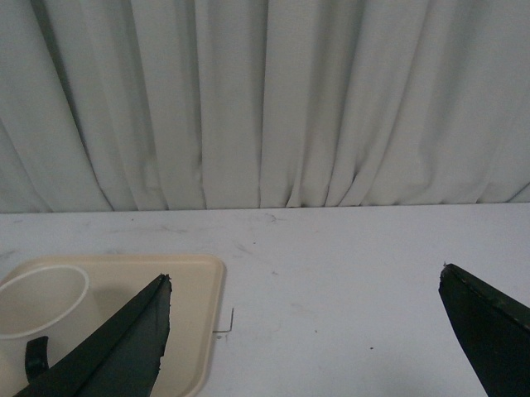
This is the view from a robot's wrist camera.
<question>Scanning this image left to right, as in English, would you reach the mug near column 61, row 287 before or after the centre?</question>
<answer>Before.</answer>
<question>If you were aiming the camera, would you swing it right or left to put the beige plate near column 118, row 276 dead centre?</question>
<answer>Left.</answer>
<question>Where would the beige plate near column 118, row 276 land, top or bottom, once the image is given a quarter-turn counterclockwise?</question>
<answer>Bottom.</answer>
